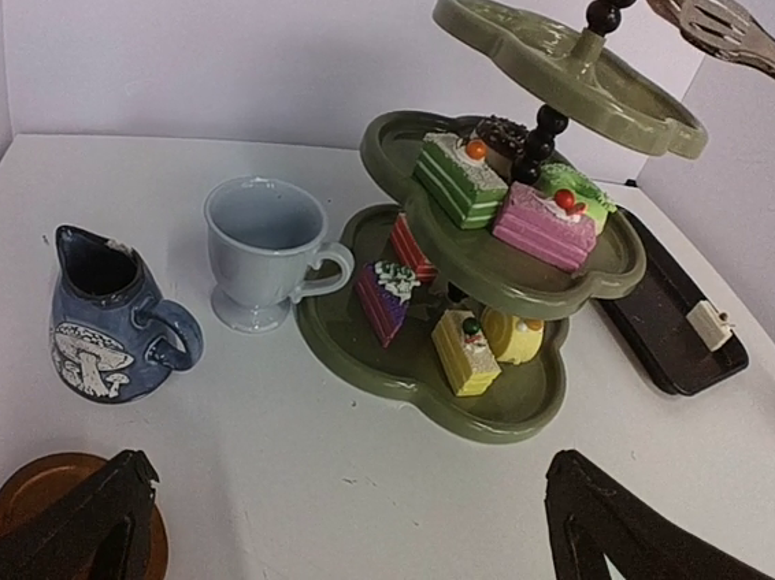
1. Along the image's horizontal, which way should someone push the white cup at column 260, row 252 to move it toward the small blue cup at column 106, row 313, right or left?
Left.
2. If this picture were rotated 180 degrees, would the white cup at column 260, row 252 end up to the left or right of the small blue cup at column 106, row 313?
Left.
